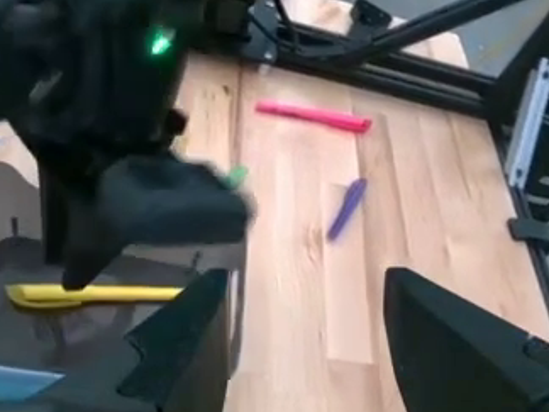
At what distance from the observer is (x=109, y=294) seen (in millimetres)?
423

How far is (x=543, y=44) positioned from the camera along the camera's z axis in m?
0.637

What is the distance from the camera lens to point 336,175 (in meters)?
0.584

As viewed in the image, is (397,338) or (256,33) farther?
(256,33)

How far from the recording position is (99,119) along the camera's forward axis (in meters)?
0.220

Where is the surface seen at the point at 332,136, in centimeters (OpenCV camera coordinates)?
(6.5, -7.8, 61.8)

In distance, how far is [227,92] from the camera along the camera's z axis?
61.1 cm

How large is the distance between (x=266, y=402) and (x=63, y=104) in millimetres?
287

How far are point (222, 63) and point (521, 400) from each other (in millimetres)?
610

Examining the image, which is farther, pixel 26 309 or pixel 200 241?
pixel 26 309

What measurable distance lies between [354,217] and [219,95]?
0.657ft

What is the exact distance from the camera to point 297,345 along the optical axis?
1.486 feet

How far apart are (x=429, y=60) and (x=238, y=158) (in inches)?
13.13

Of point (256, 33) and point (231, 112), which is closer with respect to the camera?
point (231, 112)

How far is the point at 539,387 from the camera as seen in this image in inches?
2.46

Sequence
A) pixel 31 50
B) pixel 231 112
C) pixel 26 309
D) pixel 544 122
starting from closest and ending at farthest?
pixel 31 50, pixel 26 309, pixel 231 112, pixel 544 122

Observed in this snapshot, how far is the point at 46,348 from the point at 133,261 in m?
0.094

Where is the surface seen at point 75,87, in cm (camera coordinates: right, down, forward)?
(-7.8, -4.6, 21.1)

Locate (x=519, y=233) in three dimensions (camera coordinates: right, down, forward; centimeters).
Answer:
(26.7, 3.0, 60.4)

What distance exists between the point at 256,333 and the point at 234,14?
0.361 m

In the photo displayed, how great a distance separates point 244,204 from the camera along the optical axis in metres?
0.213

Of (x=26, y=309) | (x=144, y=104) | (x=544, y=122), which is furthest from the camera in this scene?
(x=544, y=122)

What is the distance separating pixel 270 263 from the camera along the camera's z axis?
49.1 cm
